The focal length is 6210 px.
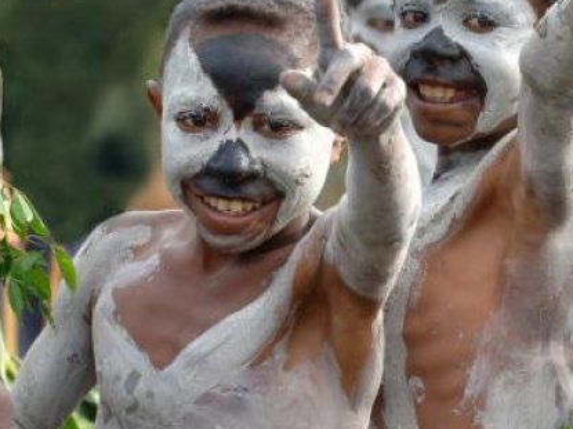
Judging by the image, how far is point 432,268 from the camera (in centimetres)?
1182

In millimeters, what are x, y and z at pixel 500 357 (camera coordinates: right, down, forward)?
(402, 270, 11681)

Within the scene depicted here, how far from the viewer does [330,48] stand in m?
10.0

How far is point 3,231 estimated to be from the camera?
1140cm

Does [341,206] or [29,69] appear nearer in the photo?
[341,206]

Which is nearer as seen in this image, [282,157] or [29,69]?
[282,157]

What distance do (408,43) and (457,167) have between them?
29 centimetres

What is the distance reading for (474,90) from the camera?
1196 cm

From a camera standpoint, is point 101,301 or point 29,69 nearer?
point 101,301

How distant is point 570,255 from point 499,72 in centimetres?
44

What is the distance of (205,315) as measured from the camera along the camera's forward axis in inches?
450

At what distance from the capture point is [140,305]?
37.9ft

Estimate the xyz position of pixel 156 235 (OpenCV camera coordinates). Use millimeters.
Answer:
(-247, 39, 11850)

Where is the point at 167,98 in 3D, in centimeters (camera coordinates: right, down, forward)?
(-22, -21, 1153)

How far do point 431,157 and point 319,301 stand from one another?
8.28ft

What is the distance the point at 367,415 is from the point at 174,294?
42 cm

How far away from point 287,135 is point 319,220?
0.55 ft

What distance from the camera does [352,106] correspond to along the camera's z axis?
10111 millimetres

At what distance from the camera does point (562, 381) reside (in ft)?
38.7

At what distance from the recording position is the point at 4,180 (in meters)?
11.8

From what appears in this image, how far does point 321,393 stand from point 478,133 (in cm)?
98
